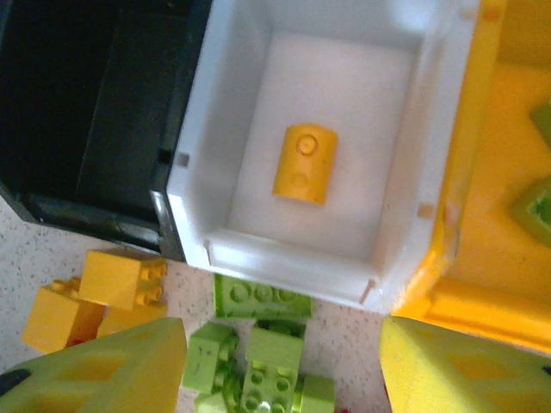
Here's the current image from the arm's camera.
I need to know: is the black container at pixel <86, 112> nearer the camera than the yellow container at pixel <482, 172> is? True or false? false
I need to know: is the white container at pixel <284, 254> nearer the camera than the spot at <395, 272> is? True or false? false
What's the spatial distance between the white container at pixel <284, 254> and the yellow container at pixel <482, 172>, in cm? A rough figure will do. I'd say 14 cm.
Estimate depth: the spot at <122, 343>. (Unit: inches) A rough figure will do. 3 in from the camera.
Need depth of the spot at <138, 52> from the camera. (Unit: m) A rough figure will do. Looks like 0.25 m.
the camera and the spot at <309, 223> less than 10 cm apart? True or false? false
